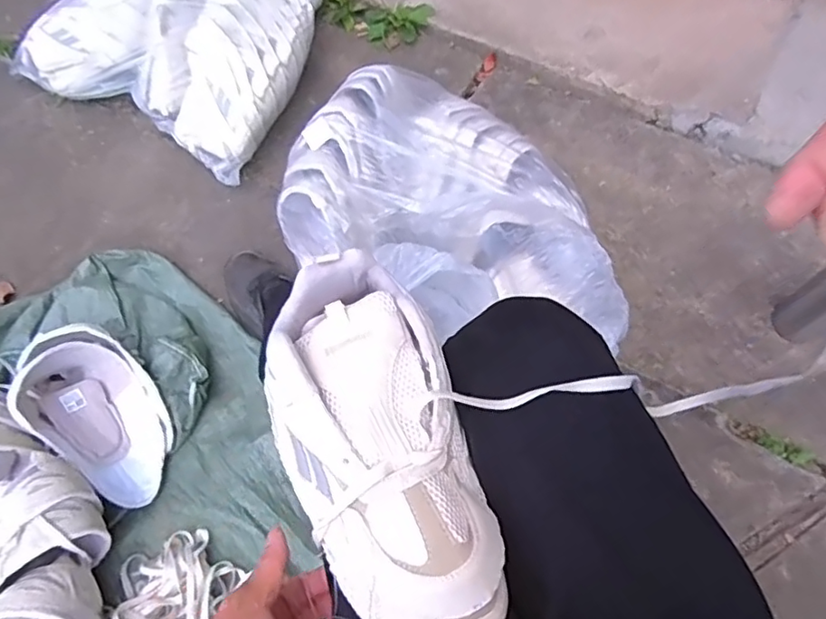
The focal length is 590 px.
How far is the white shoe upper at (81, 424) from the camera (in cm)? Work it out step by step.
Endpoints: (22, 353), (163, 476)
Actual size ~ 24.5 cm
Apparent size = sqrt((163 - 22)**2 + (476 - 353)**2) = 187 px
Distance from the camera = focal length * actual size / apparent size = 590 * 24.5 / 187 = 77.3 cm
